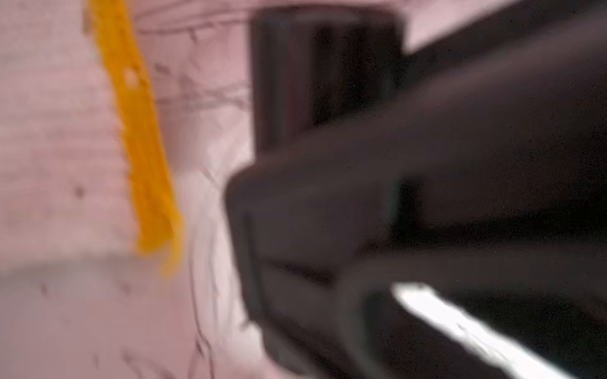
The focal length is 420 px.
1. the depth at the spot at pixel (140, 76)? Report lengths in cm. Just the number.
9.2
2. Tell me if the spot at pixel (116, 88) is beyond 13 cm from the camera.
No.
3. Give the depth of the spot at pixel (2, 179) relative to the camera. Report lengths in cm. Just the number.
7.8
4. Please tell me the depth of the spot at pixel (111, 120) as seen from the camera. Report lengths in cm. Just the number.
8.9
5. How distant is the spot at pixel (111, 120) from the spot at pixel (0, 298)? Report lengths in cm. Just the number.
4.1
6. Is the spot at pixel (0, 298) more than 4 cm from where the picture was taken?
Yes.
